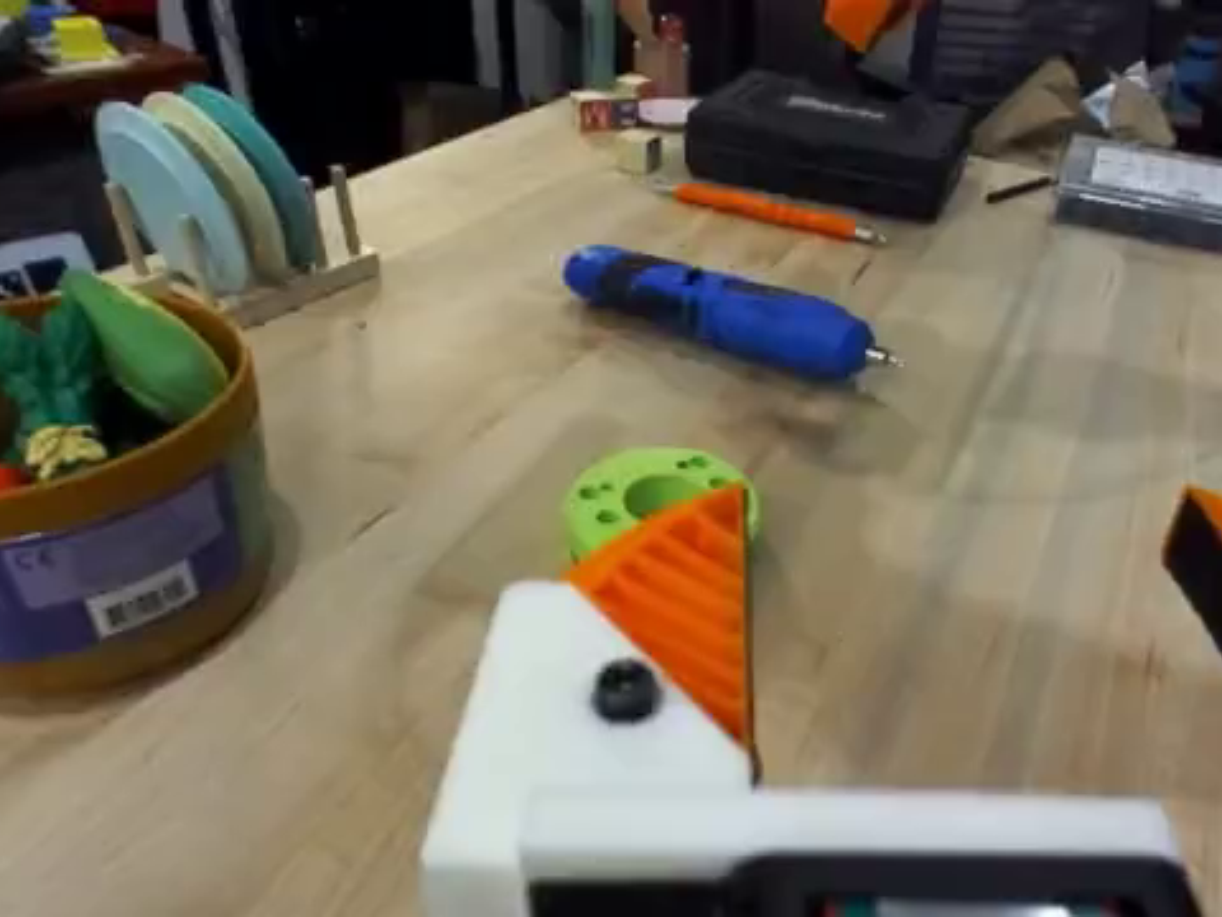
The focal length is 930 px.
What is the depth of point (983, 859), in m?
0.099
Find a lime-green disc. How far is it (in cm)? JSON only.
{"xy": [642, 480], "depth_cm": 43.3}
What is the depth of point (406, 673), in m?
0.354
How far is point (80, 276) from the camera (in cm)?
35.4
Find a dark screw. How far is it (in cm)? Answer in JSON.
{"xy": [627, 699], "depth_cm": 12.8}
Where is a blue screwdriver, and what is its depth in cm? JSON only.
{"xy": [785, 329], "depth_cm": 53.4}
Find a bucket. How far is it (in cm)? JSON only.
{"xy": [105, 561], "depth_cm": 30.0}
